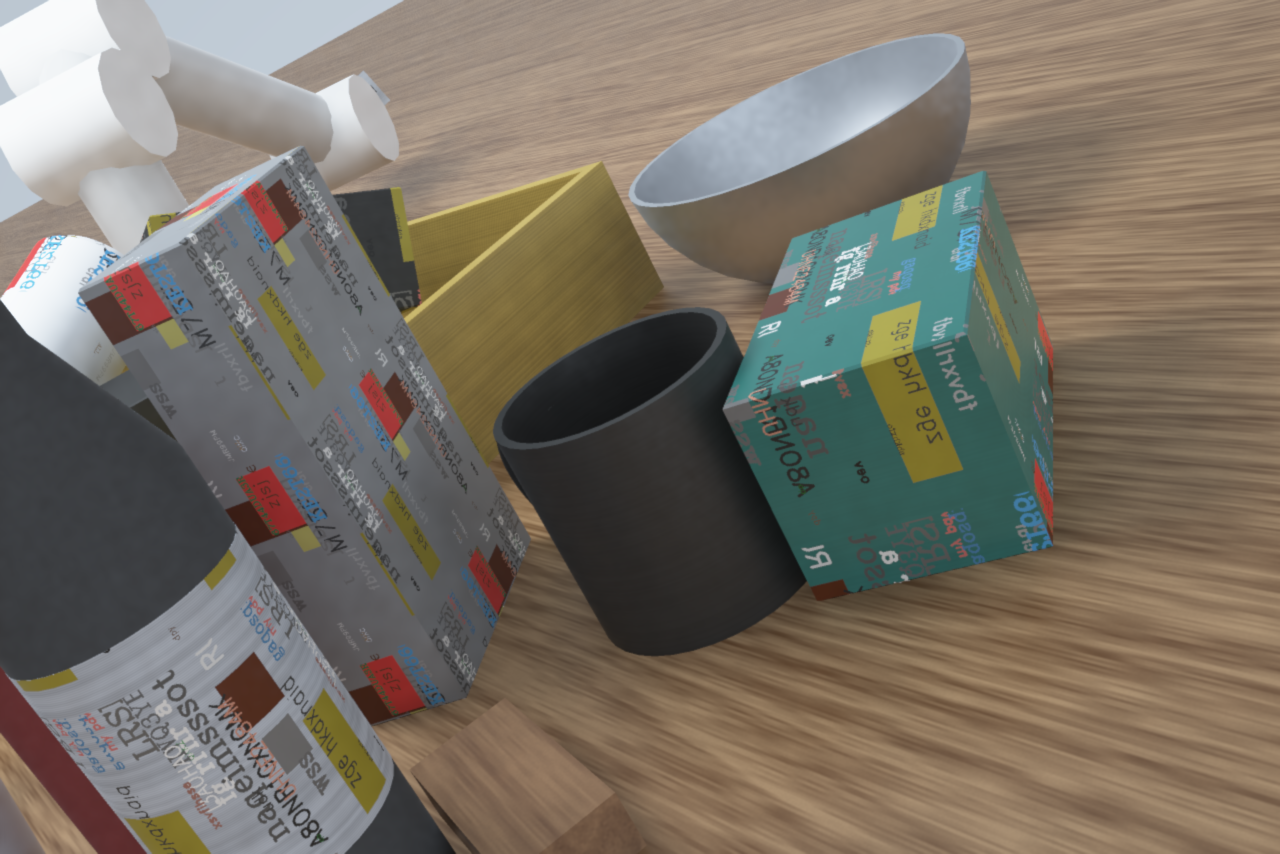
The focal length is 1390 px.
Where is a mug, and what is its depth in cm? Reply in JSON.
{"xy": [651, 484], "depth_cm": 39.3}
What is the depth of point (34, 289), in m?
0.809
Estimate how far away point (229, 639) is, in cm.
31.3
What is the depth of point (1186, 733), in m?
0.299
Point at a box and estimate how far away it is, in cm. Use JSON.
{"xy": [902, 394], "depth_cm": 36.7}
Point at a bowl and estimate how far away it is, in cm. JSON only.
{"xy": [798, 132], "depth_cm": 72.0}
